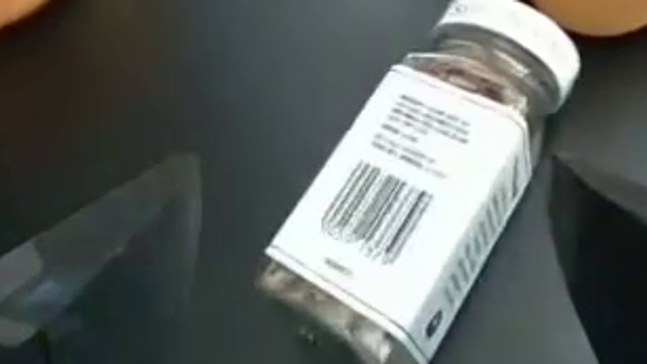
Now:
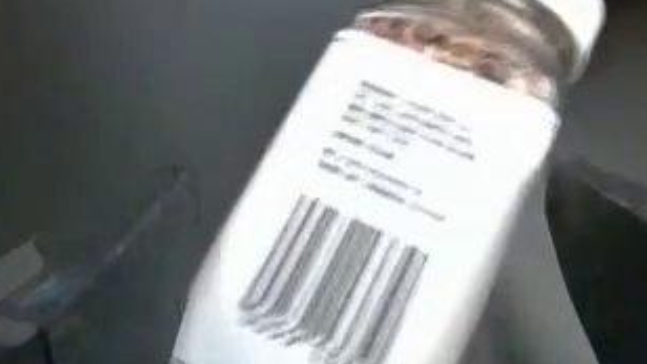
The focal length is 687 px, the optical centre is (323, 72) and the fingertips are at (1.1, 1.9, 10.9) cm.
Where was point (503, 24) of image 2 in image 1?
[503, 63]
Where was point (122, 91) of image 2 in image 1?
[264, 109]
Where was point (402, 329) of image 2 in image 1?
[412, 236]
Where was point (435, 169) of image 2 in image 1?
[443, 148]
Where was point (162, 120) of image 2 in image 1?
[287, 129]
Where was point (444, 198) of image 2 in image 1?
[447, 165]
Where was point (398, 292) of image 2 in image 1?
[412, 216]
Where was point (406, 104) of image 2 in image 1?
[428, 109]
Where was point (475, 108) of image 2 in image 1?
[472, 113]
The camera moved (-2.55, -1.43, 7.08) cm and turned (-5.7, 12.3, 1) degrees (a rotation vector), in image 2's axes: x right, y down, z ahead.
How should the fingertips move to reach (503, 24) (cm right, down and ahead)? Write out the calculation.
Same point in image 1: (503, 63)
Lens distortion: small
Corrected for the turn = (503, 63) rotated by (5.7, -12.3, -1) degrees = (351, -6)
Shift in x = 351 - 503 = -152 px
Pixels from centre = 351 - 323 = 28 px
Depth = (focal length × move right - pixels from centre × move ahead) / shift = (687 × (-2.55) - 28 × 7.08) / (-152) = (-1751.85 - 198.24) / (-152) = -1950.09 / (-152) = 12.8 cm
Right of the camera = (x - centre x) × depth / focal length = (503 - 323) × 12.8 / 687 = 3.4 cm
Down from the camera = (y - centre y) × depth / focal length = (24 - 72) × 12.8 / 687 = -0.9 cm
Offset = (right, down, depth) - fingertips = (3.4, -0.9, 12.8) - (1.1, 1.9, 10.9) = (2.3, -2.8, 1.9) cm
Between the fingers? no
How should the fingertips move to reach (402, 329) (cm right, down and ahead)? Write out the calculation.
Same point in image 1: (412, 236)
Lens distortion: small
Corrected for the turn = (412, 236) rotated by (5.7, -12.3, -1) degrees = (266, 164)
Shift in y = 164 - 329 = -165 px
Pixels from centre = 164 - 72 = 92 px
Depth = (focal length × move down - pixels from centre × move ahead) / shift = (687 × (-1.43) - 92 × 7.08) / (-165) = (-982.41 - 651.36) / (-165) = -1633.77 / (-165) = 9.9 cm
Right of the camera = (x - centre x) × depth / focal length = (402 - 323) × 9.9 / 687 = 1.1 cm
Down from the camera = (y - centre y) × depth / focal length = (329 - 72) × 9.9 / 687 = 3.7 cm
Offset = (right, down, depth) - fingertips = (1.1, 3.7, 9.9) - (1.1, 1.9, 10.9) = (0.0, 1.8, -1.0) cm
Between the fingers? maybe
